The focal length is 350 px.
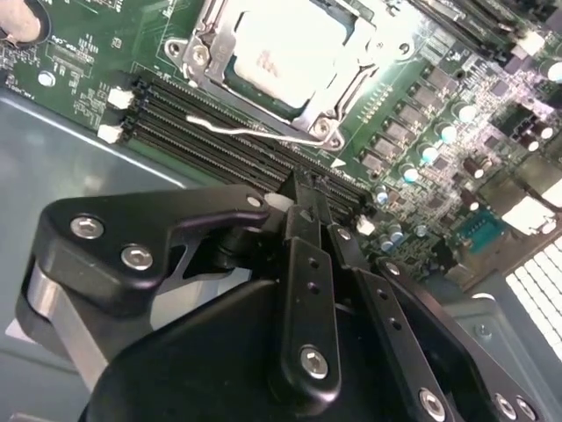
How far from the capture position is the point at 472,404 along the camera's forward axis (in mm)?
79

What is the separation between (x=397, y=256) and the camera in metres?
0.236

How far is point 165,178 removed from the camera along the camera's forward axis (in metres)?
0.198

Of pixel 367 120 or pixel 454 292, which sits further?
pixel 454 292

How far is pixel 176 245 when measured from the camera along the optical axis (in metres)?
0.085

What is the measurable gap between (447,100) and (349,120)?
0.164 ft

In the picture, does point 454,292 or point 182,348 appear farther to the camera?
point 454,292

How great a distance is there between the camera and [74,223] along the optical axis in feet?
0.227

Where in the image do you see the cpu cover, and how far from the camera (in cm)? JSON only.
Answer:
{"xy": [347, 83], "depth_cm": 16.7}

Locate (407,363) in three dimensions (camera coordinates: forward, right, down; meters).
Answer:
(0.071, 0.026, 0.031)

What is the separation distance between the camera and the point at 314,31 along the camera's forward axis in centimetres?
15.3

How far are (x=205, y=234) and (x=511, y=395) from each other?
0.085 meters

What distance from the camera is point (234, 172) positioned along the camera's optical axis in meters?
0.202

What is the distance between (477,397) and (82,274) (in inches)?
3.51

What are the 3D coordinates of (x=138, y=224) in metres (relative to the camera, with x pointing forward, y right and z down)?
(0.078, -0.031, 0.003)

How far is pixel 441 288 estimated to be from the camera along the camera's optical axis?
0.739 feet

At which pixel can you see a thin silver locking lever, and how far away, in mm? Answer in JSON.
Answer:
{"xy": [255, 132], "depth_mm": 187}

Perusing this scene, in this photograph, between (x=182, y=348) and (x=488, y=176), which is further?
(x=488, y=176)

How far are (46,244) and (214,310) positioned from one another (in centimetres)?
3.5
